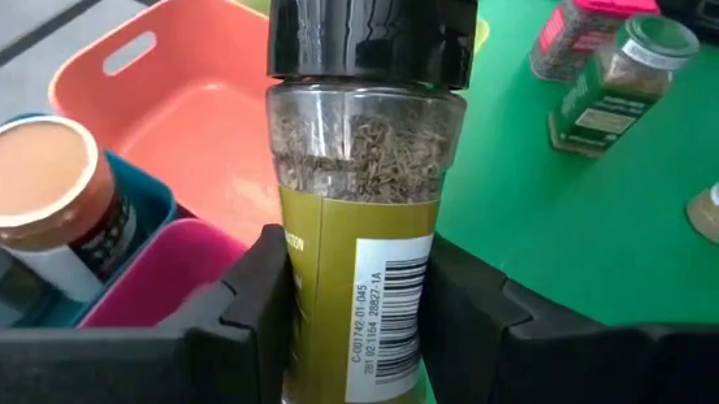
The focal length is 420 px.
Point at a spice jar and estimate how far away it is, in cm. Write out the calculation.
Location: (628, 77)
Edges: (592, 58), (645, 111)
Size in pixels = sqrt((645 - 592)^2 + (111 - 58)^2) = 75 px
Physical size ≈ 5.2 cm
Distance from the camera = focal length * physical size / size in pixels = 420 * 5.2 / 75 = 29.1 cm
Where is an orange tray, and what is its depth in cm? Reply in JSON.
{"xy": [170, 111], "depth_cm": 34.4}
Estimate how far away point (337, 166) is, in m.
0.08
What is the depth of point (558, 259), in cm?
29.5
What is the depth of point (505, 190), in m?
0.33
